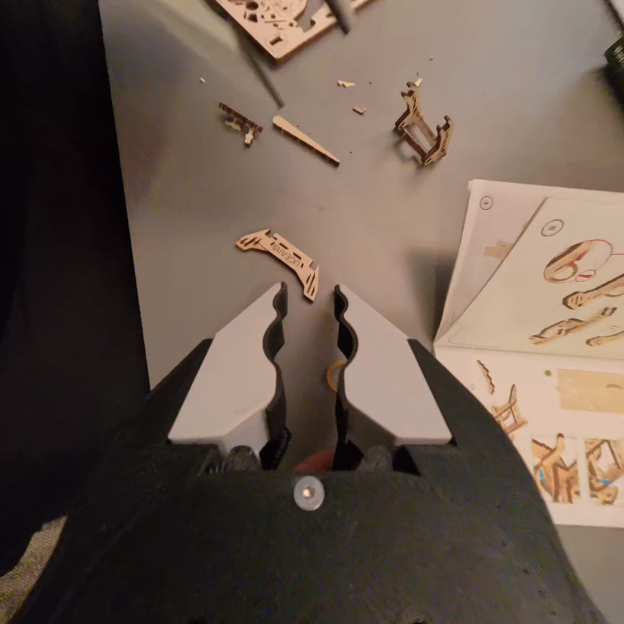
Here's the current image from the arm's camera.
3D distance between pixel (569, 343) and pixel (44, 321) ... 11 inches
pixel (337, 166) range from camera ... 7 inches
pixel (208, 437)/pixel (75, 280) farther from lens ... Pixel (75, 280)
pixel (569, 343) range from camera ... 6 inches
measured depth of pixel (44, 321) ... 6 inches
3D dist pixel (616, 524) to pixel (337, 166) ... 10 inches
